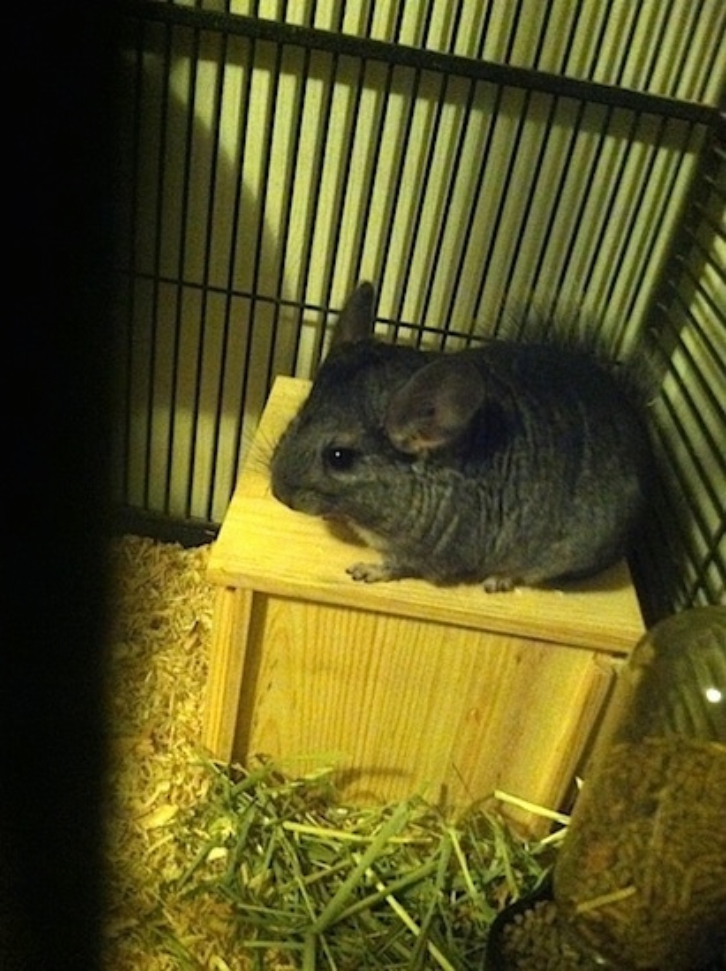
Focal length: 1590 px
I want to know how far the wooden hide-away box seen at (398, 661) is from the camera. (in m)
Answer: 0.876m.
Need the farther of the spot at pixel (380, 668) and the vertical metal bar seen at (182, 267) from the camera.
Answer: The vertical metal bar seen at (182, 267).
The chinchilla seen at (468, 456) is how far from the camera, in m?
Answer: 0.869m.
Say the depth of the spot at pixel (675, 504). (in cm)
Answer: 97.3cm.
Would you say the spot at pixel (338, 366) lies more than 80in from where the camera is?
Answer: No.
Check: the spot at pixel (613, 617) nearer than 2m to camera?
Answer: Yes.
